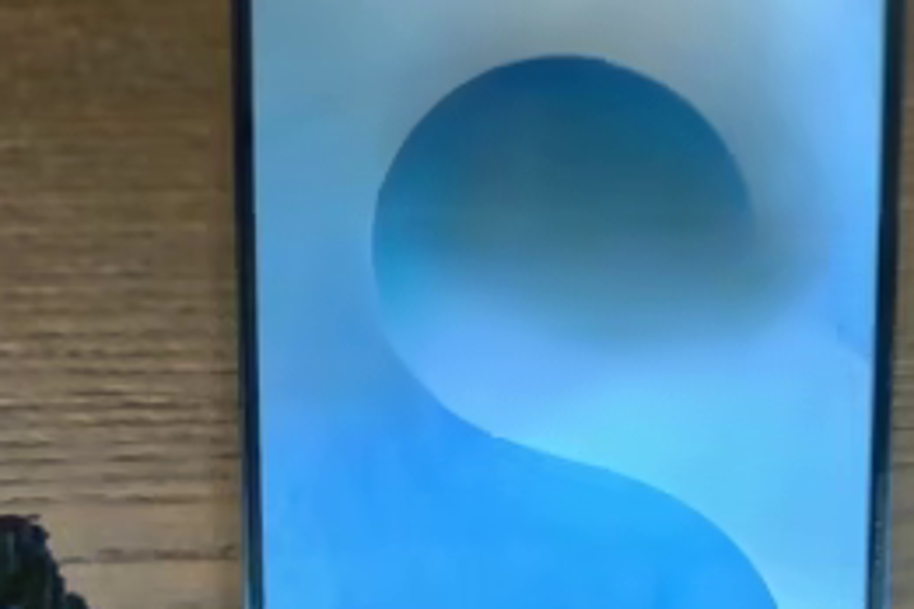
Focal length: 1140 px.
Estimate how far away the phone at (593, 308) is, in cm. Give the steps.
True size ≈ 7.7 cm
Opposite edges: (243, 308), (891, 308)
Apparent size = 891 - 243 = 648 px
Distance = focal length · true size / apparent size = 1140 · 7.7 / 648 = 13.5 cm
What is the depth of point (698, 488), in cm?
13.6
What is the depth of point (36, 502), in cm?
14.2
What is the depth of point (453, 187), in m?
0.133
